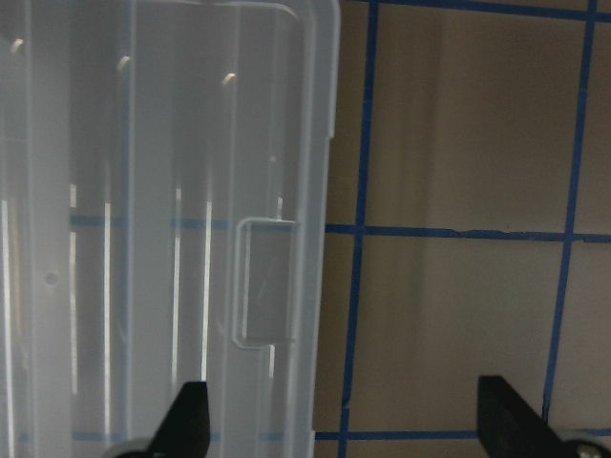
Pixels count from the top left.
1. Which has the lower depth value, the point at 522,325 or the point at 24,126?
point at 24,126
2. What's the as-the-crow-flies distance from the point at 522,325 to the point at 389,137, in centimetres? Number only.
26
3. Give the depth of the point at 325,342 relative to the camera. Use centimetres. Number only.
49
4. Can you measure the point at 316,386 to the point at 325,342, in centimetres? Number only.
5
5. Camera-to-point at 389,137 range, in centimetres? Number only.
47
